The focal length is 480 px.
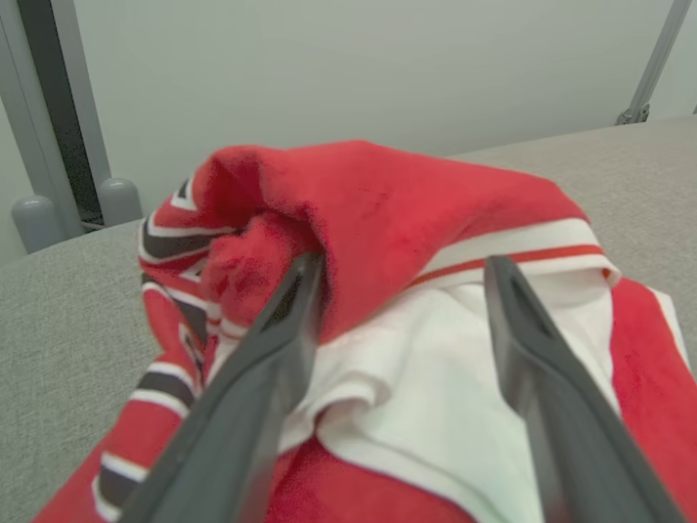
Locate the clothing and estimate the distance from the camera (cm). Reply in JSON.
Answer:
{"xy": [393, 207], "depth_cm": 12.1}

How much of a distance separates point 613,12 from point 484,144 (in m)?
0.32

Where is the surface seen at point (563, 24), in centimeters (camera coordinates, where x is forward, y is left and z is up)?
(73.2, -35.3, 39.2)

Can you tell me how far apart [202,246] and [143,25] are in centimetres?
45.5

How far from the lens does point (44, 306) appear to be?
274 millimetres

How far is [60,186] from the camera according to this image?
53.8 cm

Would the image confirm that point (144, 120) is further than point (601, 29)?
No

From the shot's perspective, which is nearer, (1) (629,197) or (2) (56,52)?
(1) (629,197)

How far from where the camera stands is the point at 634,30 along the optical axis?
0.83 metres

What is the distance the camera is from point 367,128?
2.242 ft

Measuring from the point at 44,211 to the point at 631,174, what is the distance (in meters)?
0.59

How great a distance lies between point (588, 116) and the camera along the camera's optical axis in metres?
0.93

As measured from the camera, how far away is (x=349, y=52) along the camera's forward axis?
23.44 inches

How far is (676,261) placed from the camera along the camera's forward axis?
0.28 metres

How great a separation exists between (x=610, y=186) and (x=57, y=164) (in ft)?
1.78

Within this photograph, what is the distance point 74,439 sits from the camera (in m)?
0.21

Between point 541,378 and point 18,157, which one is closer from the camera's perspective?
point 541,378

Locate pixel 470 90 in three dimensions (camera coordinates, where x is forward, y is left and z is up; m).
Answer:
(0.730, -0.193, 0.272)
